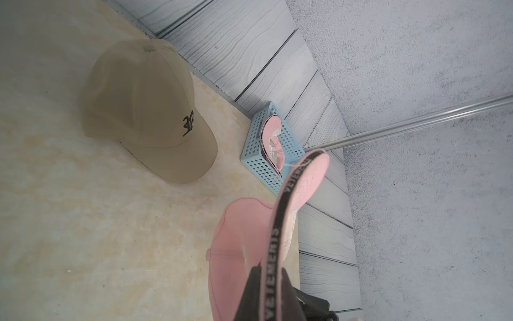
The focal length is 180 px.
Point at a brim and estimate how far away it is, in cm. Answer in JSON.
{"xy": [182, 163], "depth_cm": 35.7}
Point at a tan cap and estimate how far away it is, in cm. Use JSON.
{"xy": [136, 104], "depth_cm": 23.7}
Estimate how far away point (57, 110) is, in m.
0.24
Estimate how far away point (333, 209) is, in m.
0.75
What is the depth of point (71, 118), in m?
0.25
